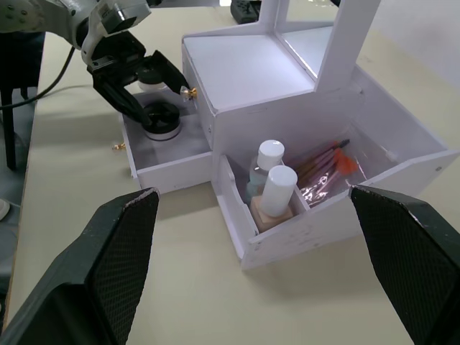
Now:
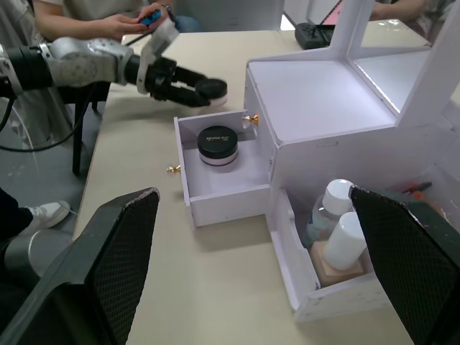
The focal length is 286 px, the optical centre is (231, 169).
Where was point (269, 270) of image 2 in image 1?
[217, 230]
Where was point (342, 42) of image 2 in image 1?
[269, 17]
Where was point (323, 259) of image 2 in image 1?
[260, 209]
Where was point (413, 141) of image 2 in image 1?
[331, 103]
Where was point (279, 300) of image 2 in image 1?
[228, 254]
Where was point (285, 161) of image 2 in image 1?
[222, 128]
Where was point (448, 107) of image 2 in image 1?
[357, 73]
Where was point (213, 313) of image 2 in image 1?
[169, 273]
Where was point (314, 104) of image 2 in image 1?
[245, 75]
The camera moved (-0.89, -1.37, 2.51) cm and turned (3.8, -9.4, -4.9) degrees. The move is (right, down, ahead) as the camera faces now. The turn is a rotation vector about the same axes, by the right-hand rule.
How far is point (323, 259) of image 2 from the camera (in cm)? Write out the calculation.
In image 1: (260, 209)
Lens distortion: small
Without the rotation = (260, 209) rotated by (-3.8, 9.4, 4.9) degrees = (305, 235)
Disparity in y = 235 − 259 = -24 px
Pixels from centre = 235 − 169 = 66 px
Depth = (focal length × move down − pixels from centre × move ahead) ÷ disparity = (286 × (-1.37) − 66 × 2.51) ÷ (-24) = (-391.82 − 165.66) ÷ (-24) = -557.48 ÷ (-24) = 23.2 cm
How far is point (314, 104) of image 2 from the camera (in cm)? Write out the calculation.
In image 1: (245, 75)
Lens distortion: small
Without the rotation = (245, 75) rotated by (-3.8, 9.4, 4.9) degrees = (299, 97)
Disparity in x = 299 − 314 = -15 px
Pixels from centre = 299 − 231 = 68 px
Depth = (focal length × move right − pixels from centre × move ahead) ÷ disparity = (286 × (-0.89) − 68 × 2.51) ÷ (-15) = (-254.54 − 170.68) ÷ (-15) = -425.22 ÷ (-15) = 28.3 cm
